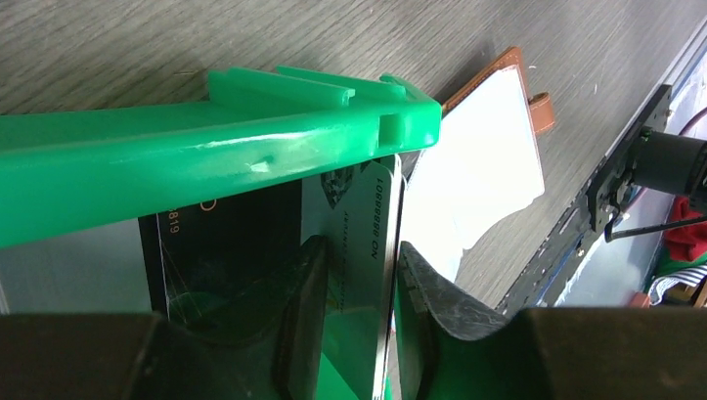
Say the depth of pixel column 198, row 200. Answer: 6.7 centimetres
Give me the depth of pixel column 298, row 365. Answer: 8.1 centimetres
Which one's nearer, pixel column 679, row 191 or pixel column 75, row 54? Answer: Pixel column 75, row 54
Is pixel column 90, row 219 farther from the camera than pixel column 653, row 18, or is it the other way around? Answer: Pixel column 653, row 18
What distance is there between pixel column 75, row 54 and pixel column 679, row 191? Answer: 51.8 centimetres
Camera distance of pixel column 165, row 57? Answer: 12.5 centimetres
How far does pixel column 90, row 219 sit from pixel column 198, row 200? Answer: 1.5 centimetres
